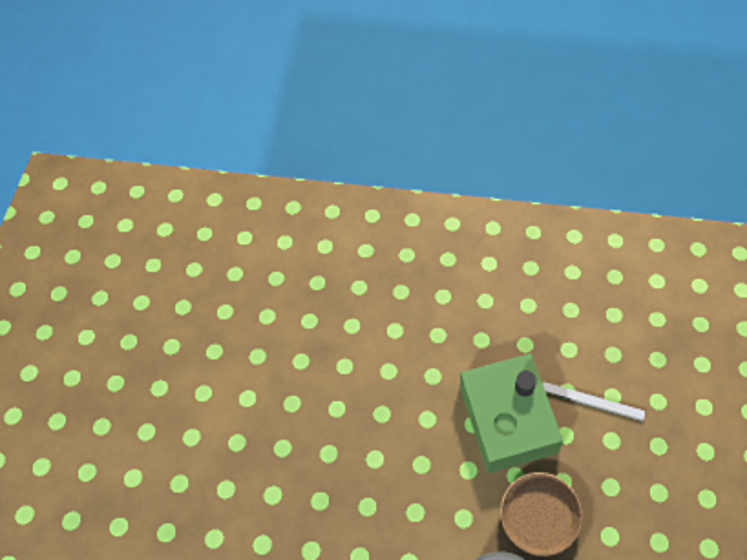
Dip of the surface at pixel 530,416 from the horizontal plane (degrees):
0
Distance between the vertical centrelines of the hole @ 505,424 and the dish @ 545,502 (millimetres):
86
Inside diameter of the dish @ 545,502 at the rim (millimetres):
74
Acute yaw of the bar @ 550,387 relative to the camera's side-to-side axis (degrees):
19
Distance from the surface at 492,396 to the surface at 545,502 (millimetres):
112
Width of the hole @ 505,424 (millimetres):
23
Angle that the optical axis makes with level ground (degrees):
62
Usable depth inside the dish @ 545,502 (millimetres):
15
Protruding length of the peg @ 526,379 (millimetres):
20
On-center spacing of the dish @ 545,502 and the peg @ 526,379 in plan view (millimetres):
118
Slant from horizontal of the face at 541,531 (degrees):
0
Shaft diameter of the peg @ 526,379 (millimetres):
20
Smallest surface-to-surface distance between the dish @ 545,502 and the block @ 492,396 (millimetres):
16
